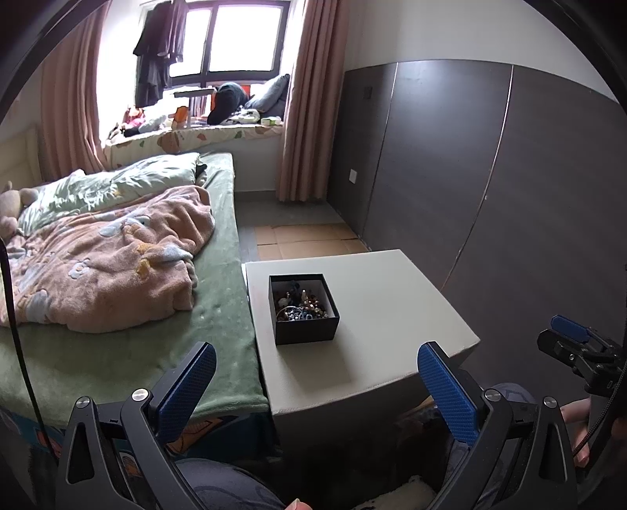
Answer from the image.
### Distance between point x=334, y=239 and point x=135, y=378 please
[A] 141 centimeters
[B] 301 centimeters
A

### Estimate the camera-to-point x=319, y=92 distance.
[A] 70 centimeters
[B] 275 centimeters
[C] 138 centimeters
C

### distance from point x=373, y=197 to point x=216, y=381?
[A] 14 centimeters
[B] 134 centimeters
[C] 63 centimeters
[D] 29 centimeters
B

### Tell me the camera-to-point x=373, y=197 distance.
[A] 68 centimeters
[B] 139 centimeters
B

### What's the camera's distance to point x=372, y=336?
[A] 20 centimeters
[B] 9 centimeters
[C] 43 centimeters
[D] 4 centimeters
C

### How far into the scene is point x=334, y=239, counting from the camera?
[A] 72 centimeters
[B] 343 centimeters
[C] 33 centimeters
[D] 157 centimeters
D

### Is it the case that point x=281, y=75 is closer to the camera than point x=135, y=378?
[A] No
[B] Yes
A

